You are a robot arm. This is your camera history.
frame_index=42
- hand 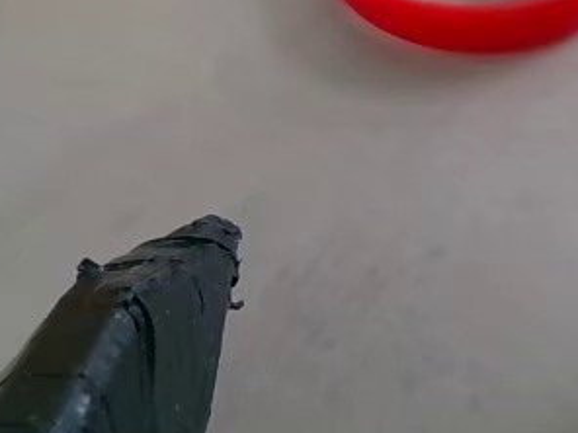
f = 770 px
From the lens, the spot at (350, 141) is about 12.9 centimeters away.
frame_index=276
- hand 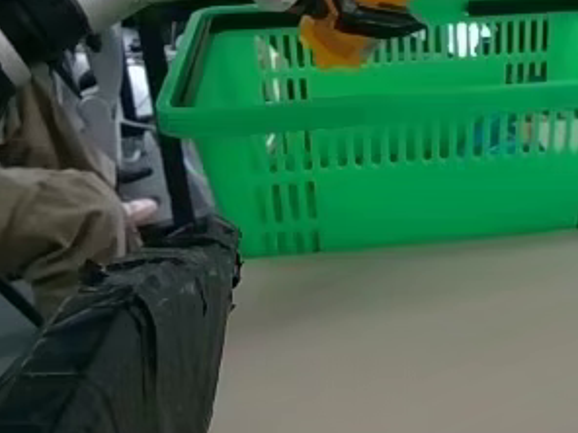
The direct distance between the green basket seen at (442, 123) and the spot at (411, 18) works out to 8.9 centimeters.
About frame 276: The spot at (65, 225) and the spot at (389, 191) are 65.8 centimeters apart.
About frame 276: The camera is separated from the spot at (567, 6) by 70.8 centimeters.
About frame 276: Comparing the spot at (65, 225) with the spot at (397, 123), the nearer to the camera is the spot at (397, 123).
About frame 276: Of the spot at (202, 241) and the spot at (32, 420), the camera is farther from the spot at (202, 241).
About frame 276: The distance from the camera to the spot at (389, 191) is 53.6 centimeters.
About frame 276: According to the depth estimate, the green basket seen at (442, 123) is 49.7 centimeters from the camera.
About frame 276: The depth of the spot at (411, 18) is 53.5 centimeters.
